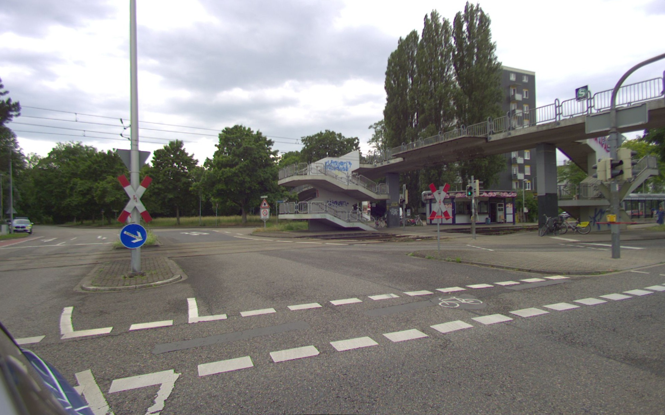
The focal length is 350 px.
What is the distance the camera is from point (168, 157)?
4897 cm

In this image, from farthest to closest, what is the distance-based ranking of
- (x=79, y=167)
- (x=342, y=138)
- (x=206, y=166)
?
(x=79, y=167)
(x=342, y=138)
(x=206, y=166)

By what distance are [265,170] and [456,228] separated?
2622 centimetres

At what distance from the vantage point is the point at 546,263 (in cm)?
875

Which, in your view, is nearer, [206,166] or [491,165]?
[206,166]

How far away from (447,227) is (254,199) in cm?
2589

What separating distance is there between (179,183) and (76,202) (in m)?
26.0

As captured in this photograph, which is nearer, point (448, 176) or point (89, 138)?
point (89, 138)

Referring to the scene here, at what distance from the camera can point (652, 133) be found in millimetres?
27060

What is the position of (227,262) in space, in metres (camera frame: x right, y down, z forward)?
(-3.31, 1.80, 11.41)

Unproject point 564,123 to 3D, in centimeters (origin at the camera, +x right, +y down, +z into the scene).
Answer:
(1175, -397, 1712)

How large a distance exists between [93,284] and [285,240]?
1509 centimetres

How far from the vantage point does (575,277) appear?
721 cm

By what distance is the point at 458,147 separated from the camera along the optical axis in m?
23.1

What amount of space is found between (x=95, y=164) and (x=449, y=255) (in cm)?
6979

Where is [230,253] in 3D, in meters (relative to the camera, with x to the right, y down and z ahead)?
(-4.34, 2.04, 15.43)

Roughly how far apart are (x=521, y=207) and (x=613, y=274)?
33894mm

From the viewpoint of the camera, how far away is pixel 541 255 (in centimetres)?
1090

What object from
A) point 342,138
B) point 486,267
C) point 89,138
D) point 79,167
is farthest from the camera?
point 79,167

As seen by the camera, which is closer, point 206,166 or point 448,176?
point 206,166

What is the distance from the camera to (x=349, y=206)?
30132 millimetres

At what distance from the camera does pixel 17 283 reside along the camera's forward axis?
8.34 meters

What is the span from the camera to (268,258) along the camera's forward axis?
12207 millimetres
